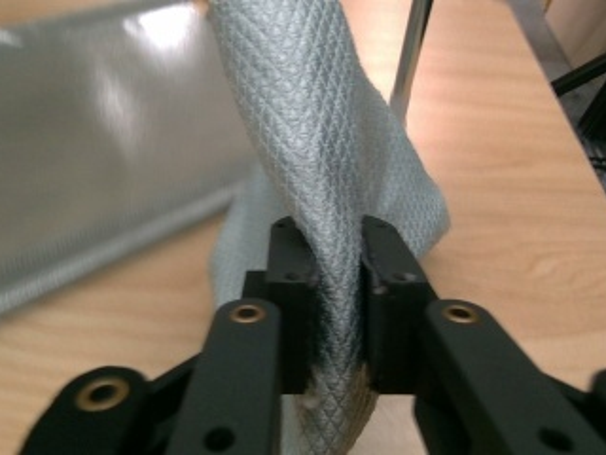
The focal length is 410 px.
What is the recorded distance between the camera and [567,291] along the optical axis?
0.19 m

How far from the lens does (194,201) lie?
0.21 m

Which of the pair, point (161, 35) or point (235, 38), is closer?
point (235, 38)

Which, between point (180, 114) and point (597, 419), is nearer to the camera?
point (597, 419)

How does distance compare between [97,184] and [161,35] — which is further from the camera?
[161,35]

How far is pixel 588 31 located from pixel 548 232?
1.83 m

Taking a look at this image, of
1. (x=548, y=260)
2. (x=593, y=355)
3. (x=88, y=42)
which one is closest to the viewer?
(x=593, y=355)

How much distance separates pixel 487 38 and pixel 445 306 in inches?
13.64

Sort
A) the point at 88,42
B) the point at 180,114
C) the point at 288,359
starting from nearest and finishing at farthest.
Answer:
the point at 288,359
the point at 180,114
the point at 88,42

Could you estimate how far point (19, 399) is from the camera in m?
0.15

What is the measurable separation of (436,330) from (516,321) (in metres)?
0.13

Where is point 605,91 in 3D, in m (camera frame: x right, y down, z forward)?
(0.910, -0.408, 1.246)

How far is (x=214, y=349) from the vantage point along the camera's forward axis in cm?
6.2

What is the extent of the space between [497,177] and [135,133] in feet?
0.70

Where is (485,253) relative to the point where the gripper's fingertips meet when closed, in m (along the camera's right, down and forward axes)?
(0.080, 0.006, 0.085)

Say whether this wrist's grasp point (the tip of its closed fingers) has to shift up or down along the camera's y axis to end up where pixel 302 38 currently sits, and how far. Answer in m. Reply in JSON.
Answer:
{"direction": "up", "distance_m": 0.045}

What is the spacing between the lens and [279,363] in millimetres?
63

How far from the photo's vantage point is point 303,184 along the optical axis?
8.9 centimetres

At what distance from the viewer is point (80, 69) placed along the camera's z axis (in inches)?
11.56

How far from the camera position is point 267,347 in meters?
0.06

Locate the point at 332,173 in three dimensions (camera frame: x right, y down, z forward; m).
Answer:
(0.006, -0.012, 0.090)

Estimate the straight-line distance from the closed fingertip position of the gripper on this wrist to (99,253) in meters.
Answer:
0.13

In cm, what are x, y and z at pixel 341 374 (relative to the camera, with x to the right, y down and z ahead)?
(0.8, 2.9, 8.3)

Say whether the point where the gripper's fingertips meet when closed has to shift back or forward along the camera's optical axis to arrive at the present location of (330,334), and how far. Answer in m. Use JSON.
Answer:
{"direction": "back", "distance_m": 0.029}

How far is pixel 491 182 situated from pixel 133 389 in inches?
8.69

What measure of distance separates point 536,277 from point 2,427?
0.22m

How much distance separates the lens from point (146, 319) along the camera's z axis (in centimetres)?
17.0
